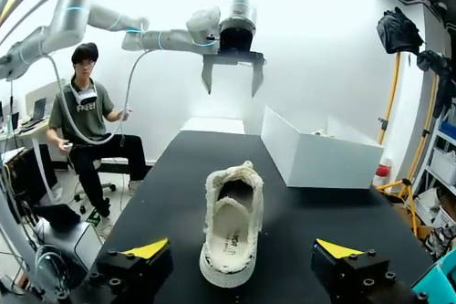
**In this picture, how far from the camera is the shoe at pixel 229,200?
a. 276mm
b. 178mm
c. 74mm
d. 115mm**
a.

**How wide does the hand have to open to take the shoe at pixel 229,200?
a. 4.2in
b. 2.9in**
b.

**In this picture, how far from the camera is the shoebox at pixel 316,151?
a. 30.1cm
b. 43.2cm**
b.

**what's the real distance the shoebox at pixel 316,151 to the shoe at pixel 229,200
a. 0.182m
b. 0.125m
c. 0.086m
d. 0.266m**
d.

